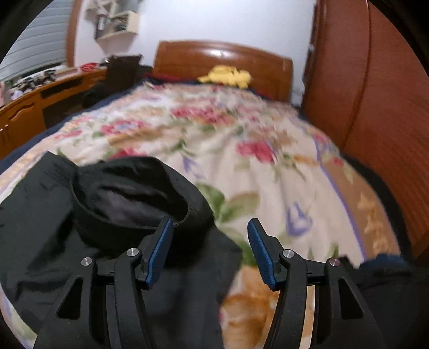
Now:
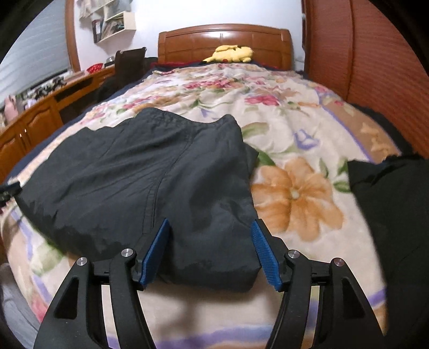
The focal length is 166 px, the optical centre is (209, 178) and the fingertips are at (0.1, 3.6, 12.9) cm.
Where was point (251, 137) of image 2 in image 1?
[237, 220]
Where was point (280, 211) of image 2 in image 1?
[253, 328]
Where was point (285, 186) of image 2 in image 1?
[264, 297]
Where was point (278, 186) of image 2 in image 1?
[256, 297]
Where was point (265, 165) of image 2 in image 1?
[247, 266]
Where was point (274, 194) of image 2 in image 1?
[251, 307]
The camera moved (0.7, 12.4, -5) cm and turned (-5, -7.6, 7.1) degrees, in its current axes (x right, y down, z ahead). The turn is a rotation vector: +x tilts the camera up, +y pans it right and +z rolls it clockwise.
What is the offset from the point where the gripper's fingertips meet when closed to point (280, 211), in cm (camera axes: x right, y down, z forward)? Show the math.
In image 1: (253, 328)
Lens distortion: too large to triangulate
Depth by eye ≈ 19.6 cm
Right of the camera ≈ 9.1 cm
Down from the camera ≈ 4.3 cm
From the fingertips = (right, down, depth) - fingertips = (9.1, 4.3, 19.6) - (0.1, 3.6, 12.9) = (9.0, 0.7, 6.7) cm
Between the fingers? no
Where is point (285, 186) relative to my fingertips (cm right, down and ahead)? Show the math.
In image 1: (264, 297)
Lens distortion: too large to triangulate
Depth by eye ≈ 22.7 cm
Right of the camera ≈ 11.2 cm
Down from the camera ≈ 1.3 cm
From the fingertips = (right, down, depth) - fingertips = (11.2, 1.3, 22.7) - (0.1, 3.6, 12.9) = (11.1, -2.3, 9.8) cm
Between the fingers? no
